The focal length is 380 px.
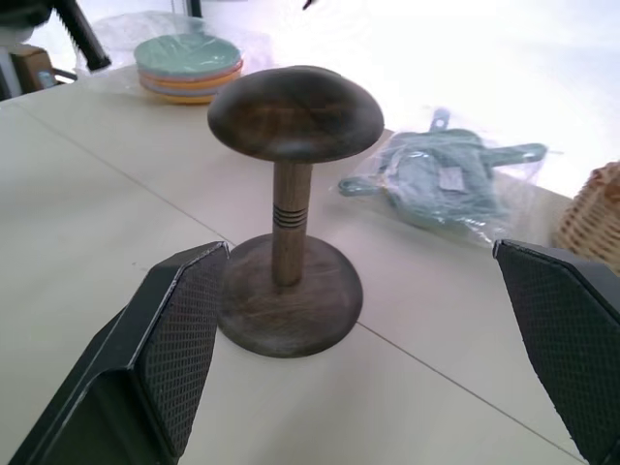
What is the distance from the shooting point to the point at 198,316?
7.8 centimetres

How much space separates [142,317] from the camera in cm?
6.4

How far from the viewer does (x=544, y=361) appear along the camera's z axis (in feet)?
0.256

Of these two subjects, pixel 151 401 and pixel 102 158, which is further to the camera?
pixel 102 158

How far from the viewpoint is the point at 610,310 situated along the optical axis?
0.062 metres

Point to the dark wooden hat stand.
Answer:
(292,111)

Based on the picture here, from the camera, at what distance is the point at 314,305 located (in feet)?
1.202

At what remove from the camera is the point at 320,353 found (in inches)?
13.41

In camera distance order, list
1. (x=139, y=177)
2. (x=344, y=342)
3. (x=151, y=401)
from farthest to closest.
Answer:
(x=139, y=177)
(x=344, y=342)
(x=151, y=401)

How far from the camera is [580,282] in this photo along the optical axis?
70mm

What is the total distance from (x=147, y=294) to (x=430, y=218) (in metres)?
0.410

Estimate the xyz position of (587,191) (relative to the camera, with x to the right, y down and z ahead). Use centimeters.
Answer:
(31.4, -4.5, 41.9)

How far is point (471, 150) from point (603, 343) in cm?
44.6

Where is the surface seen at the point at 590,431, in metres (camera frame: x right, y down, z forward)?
(0.050, 0.035, 0.066)

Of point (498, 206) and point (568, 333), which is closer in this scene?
point (568, 333)

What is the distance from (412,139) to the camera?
1.631 feet

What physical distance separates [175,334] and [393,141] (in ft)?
1.638

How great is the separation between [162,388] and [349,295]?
330 mm
